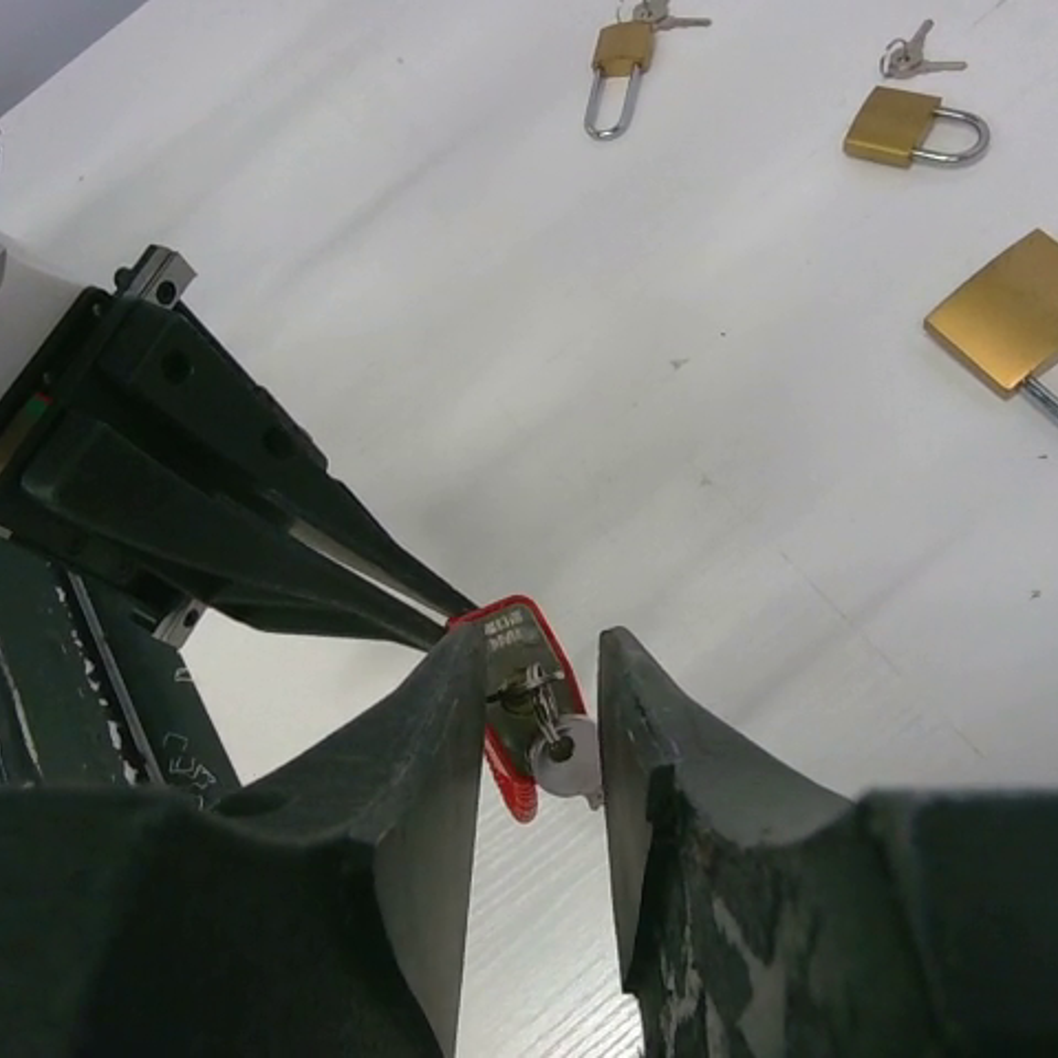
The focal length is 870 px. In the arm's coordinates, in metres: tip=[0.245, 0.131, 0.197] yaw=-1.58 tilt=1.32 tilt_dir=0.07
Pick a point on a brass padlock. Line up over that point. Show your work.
Brass padlock: pixel (893, 122)
Spot straight below the gripper: (568, 672)
Offset right in the image ≈ 0.112 m
Offset up in the image ≈ 0.292 m
Image right, in the arm's axes = (cos(yaw), sin(yaw)) = (cos(-1.58), sin(-1.58)) = (-0.009, -1.000)
Image up, in the arm's axes = (-sin(yaw), cos(yaw)) = (1.000, -0.009)
Move = offset right * image right + offset up * image up = 0.112 * (-0.009, -1.000) + 0.292 * (1.000, -0.009) = (0.291, -0.115) m
Goal = tip + move = (0.245, 0.131) + (0.291, -0.115) = (0.536, 0.016) m
Distance to move = sqrt(0.291^2 + (-0.115)^2) = 0.313 m
Already lined up (within 0.02 m)? 0.313 >= 0.02, so no
